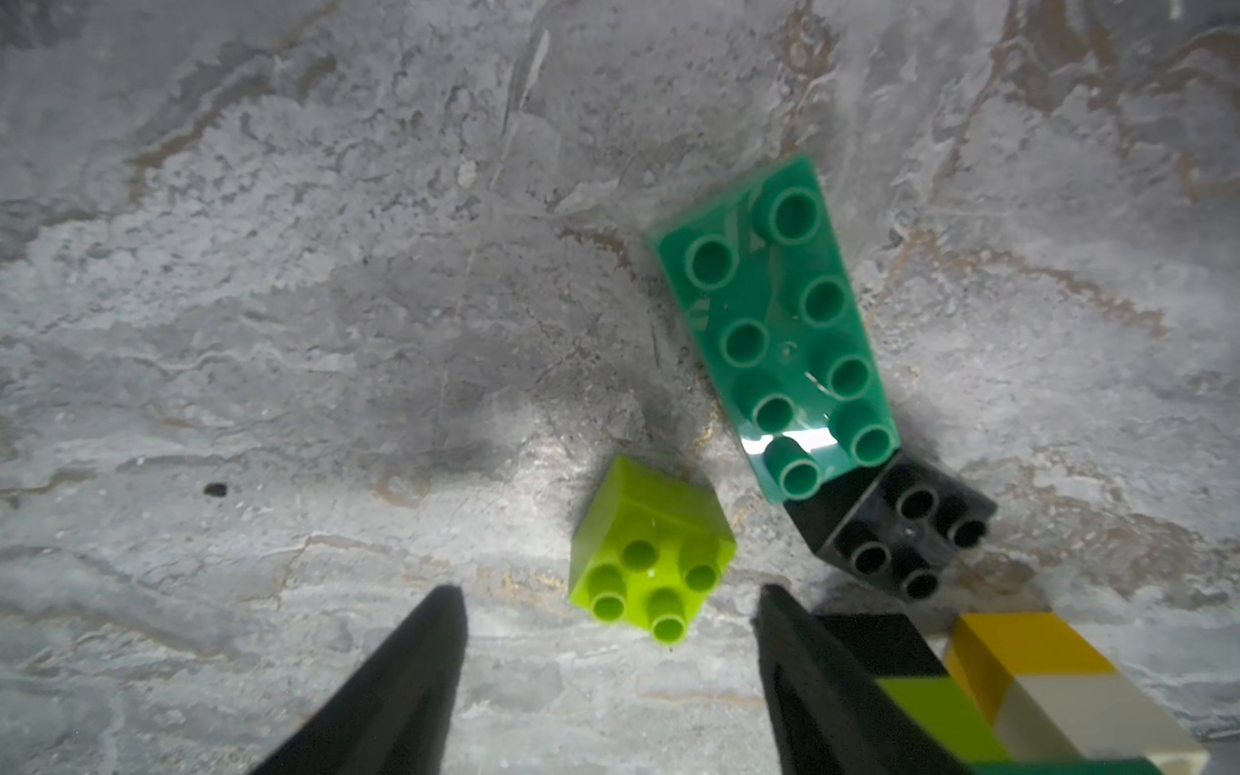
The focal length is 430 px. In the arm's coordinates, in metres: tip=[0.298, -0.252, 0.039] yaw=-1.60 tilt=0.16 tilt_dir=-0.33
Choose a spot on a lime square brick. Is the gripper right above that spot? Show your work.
Lime square brick: pixel (651, 555)
Going straight down, the gripper lands at: (609, 583)
Offset right in the picture ≈ 0.010 m
Offset up in the picture ≈ 0.007 m
Picture right, in the arm's axes = (cos(yaw), sin(yaw)) = (cos(-1.60), sin(-1.60)) = (-0.029, -1.000)
Picture up, in the arm's axes = (-sin(yaw), cos(yaw)) = (1.000, -0.029)
Move = offset right × picture right + offset up × picture up = 0.010 × (-0.029, -1.000) + 0.007 × (1.000, -0.029) = (0.007, -0.010) m
Goal = tip + move = (0.298, -0.252) + (0.007, -0.010) = (0.305, -0.262) m
Length of the move = √(0.007² + (-0.010)²) = 0.012 m
Lined up (within 0.02 m)? 0.012 < 0.02, so yes
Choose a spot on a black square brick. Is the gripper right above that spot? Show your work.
Black square brick: pixel (898, 538)
Going straight down, the gripper lands at: (609, 583)
Offset right in the picture ≈ 0.070 m
Offset up in the picture ≈ 0.008 m
Picture right, in the arm's axes = (cos(yaw), sin(yaw)) = (cos(-1.60), sin(-1.60)) = (-0.029, -1.000)
Picture up, in the arm's axes = (-sin(yaw), cos(yaw)) = (1.000, -0.029)
Move = offset right × picture right + offset up × picture up = 0.070 × (-0.029, -1.000) + 0.008 × (1.000, -0.029) = (0.006, -0.070) m
Goal = tip + move = (0.298, -0.252) + (0.006, -0.070) = (0.304, -0.322) m
Length of the move = √(0.006² + (-0.070)²) = 0.070 m
Lined up (within 0.02 m)? 0.070 ≥ 0.02, so no
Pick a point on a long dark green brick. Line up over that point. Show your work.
Long dark green brick: pixel (779, 323)
Going straight down, the gripper lands at: (609, 583)
Offset right in the picture ≈ 0.035 m
Offset up in the picture ≈ 0.058 m
Picture right, in the arm's axes = (cos(yaw), sin(yaw)) = (cos(-1.60), sin(-1.60)) = (-0.029, -1.000)
Picture up, in the arm's axes = (-sin(yaw), cos(yaw)) = (1.000, -0.029)
Move = offset right × picture right + offset up × picture up = 0.035 × (-0.029, -1.000) + 0.058 × (1.000, -0.029) = (0.057, -0.037) m
Goal = tip + move = (0.298, -0.252) + (0.057, -0.037) = (0.355, -0.289) m
Length of the move = √(0.057² + (-0.037)²) = 0.068 m
Lined up to begin with (within 0.02 m)? 0.068 ≥ 0.02, so no
